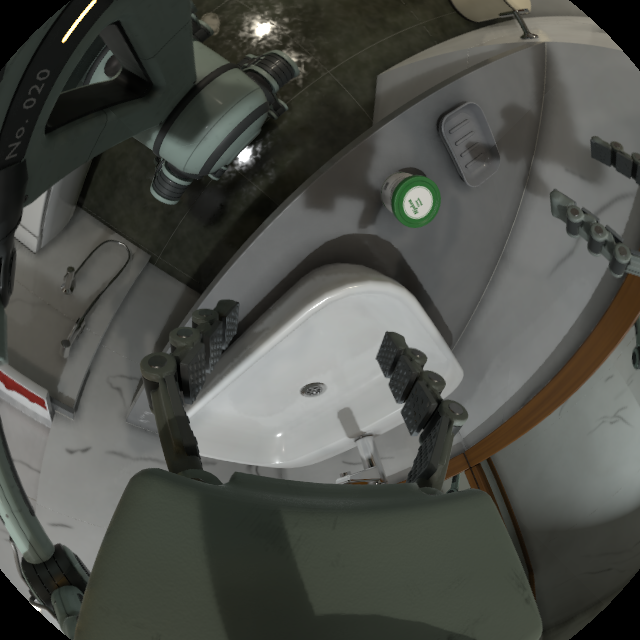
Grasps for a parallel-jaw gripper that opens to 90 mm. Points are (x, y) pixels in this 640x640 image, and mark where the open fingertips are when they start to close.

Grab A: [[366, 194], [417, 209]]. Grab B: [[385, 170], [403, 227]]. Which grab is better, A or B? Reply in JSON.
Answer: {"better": "B", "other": "finger_hits_object"}

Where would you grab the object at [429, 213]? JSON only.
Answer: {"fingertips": [[390, 223], [420, 167]]}

